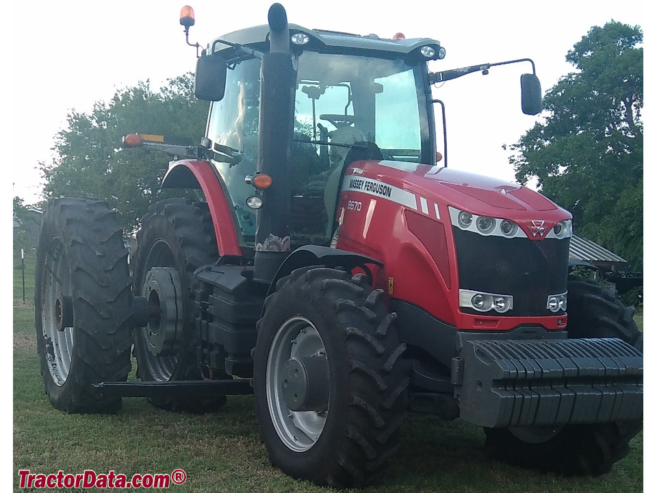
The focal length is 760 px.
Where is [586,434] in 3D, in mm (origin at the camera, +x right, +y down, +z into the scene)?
(1521, 1109, 4473)

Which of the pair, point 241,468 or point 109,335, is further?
point 109,335

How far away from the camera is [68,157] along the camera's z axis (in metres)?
34.6

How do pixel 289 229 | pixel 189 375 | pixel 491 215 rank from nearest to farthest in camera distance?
pixel 491 215, pixel 289 229, pixel 189 375

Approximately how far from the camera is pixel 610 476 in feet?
15.2

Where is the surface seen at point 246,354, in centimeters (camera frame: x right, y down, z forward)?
(-54, 72, 504)

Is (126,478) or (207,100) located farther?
(207,100)

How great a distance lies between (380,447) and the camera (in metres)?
3.84

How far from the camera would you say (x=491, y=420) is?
3.65 meters

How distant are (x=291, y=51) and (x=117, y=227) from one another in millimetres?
1952

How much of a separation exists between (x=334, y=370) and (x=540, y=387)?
3.42 ft

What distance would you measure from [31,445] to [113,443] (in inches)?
20.0

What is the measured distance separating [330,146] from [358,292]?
150 cm

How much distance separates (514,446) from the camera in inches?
190

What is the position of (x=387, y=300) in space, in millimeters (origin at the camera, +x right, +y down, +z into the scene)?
(349, 321, 4523)

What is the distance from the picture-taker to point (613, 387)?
3.91 meters

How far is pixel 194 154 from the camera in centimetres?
665

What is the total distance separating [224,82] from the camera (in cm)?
495

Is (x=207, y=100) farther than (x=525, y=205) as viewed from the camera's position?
Yes

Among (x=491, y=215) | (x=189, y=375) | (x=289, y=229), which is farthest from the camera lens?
(x=189, y=375)

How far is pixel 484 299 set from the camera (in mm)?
4109

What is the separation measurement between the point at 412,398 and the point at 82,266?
8.90 ft

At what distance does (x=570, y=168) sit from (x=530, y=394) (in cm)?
1892
